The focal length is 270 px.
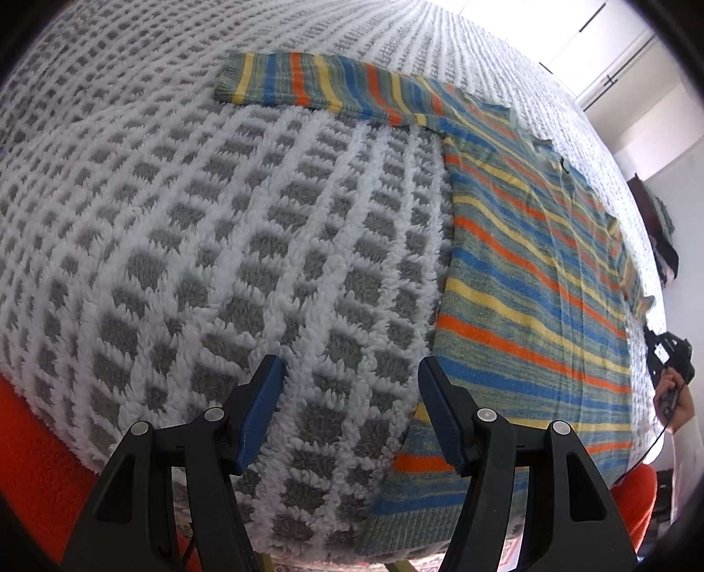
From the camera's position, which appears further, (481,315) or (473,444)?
(481,315)

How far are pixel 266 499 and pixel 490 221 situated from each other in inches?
9.70

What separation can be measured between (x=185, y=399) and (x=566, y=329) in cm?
29.3

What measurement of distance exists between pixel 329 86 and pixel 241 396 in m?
0.270

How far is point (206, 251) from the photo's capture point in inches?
5.12

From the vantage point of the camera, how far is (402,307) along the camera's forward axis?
154mm

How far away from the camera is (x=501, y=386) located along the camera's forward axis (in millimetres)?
149

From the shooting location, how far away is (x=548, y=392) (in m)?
0.157

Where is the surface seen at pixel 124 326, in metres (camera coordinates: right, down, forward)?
(-0.112, 0.018, 0.100)

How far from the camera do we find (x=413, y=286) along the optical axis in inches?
6.36

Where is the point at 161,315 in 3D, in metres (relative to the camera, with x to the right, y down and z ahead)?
(-0.092, 0.013, 0.110)

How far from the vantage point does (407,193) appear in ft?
0.622

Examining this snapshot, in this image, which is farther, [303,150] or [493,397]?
[303,150]

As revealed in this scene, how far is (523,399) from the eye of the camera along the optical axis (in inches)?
5.88

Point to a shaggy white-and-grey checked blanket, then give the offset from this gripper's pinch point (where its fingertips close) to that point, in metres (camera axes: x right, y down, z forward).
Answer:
(198,242), offset (-0.082, -0.060, 0.000)

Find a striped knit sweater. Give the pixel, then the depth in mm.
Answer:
(528, 264), 199 mm

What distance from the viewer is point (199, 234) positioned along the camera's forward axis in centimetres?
13.2

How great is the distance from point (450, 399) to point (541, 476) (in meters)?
0.043

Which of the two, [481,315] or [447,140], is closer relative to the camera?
[481,315]
